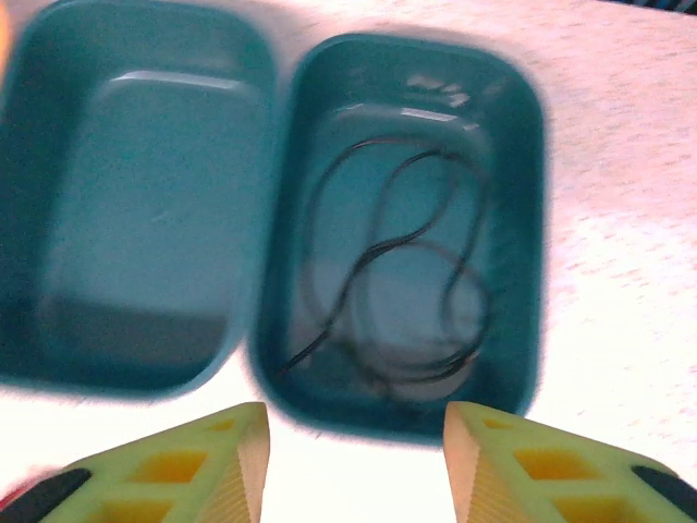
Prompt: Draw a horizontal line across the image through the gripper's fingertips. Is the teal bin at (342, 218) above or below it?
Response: Above.

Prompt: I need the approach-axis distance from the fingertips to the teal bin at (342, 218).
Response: About 22.4 centimeters.

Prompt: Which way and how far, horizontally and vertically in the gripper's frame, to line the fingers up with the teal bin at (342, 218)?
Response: Left 0.8 centimeters, down 3.4 centimeters.

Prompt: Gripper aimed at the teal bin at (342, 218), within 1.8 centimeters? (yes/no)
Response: No.

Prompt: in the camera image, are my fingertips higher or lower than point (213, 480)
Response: Higher.

